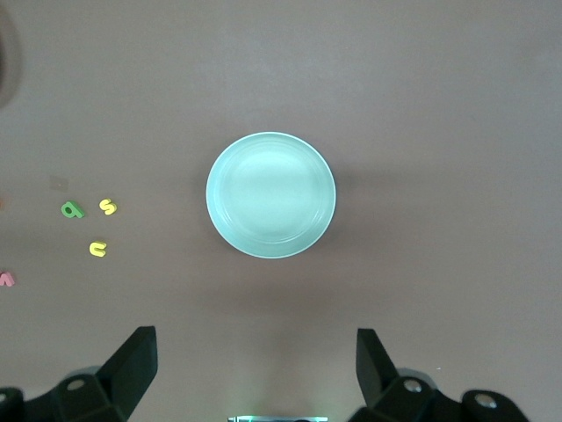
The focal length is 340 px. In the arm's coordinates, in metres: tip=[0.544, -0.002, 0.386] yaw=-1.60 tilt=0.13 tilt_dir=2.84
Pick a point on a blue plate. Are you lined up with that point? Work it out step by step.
Blue plate: at (270, 184)
Going straight down, the gripper lands at: (282, 190)
Gap right in the image ≈ -0.020 m
Gap up in the image ≈ 0.010 m
Image right, in the arm's axes = (cos(yaw), sin(yaw)) = (cos(-1.60), sin(-1.60)) = (-0.029, -1.000)
Image up, in the arm's axes = (-sin(yaw), cos(yaw)) = (1.000, -0.029)
Move = gap right × image right + gap up × image up = -0.020 × (-0.029, -1.000) + 0.010 × (1.000, -0.029) = (0.011, 0.020) m
Goal = tip + move = (0.544, -0.002) + (0.011, 0.020) = (0.555, 0.018) m
Length of the move = √(0.011² + 0.020²) = 0.023 m
Lined up (within 0.02 m)? 0.023 ≥ 0.02, so no
